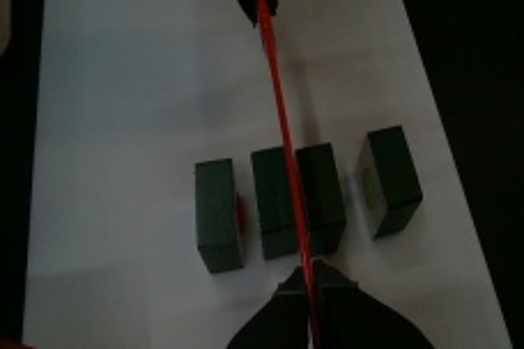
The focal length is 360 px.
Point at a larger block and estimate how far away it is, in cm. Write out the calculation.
Location: (217, 219)
Endpoints: (195, 218), (236, 214)
Apparent span = √((236 - 195)² + (218 - 214)²) = 41 px
Real span ≈ 2.0 cm
Depth = focal length · real span / apparent span = 360 · 2.0 / 41 = 17.6 cm
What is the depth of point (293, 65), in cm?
24.1
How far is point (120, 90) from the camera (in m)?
0.23
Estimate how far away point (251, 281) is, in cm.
19.2
